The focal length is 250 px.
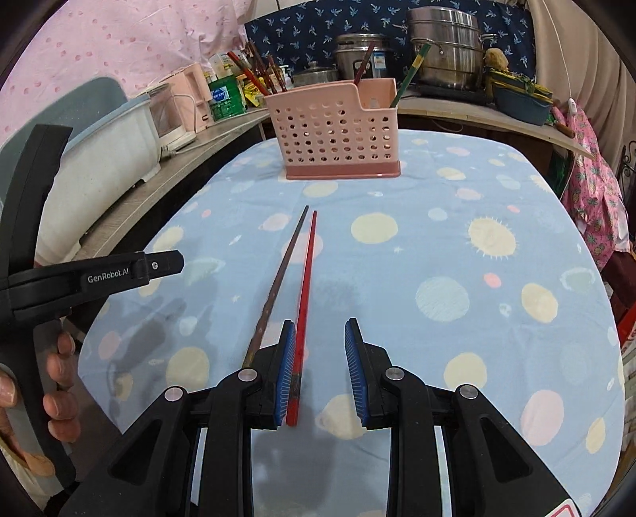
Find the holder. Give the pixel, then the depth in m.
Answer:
[338, 131], 0.304 m

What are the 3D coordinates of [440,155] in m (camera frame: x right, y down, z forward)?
(0.214, -0.199, 0.369)

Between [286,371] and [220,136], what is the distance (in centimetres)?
57.1

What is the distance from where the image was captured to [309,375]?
0.172 meters

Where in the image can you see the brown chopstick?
(278,278)

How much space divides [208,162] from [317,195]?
0.327m

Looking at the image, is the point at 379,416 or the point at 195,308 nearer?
the point at 379,416

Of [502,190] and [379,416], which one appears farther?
[502,190]

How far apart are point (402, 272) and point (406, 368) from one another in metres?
0.090

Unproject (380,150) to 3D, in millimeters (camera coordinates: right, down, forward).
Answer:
(86, -165, 313)

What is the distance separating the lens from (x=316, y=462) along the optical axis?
0.126m

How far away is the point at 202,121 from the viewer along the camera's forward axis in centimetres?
64.7

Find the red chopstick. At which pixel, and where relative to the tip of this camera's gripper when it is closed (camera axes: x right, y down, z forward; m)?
[306,286], offset (-0.013, -0.018, 0.099)

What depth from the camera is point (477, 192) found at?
0.278m

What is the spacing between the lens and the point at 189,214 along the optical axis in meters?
0.383

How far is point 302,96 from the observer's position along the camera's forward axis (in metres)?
0.272

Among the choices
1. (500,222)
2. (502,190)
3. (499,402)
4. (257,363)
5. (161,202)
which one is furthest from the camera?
(161,202)

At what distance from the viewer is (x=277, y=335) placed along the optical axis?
0.200 metres

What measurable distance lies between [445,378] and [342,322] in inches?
3.71

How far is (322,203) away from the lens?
317 mm
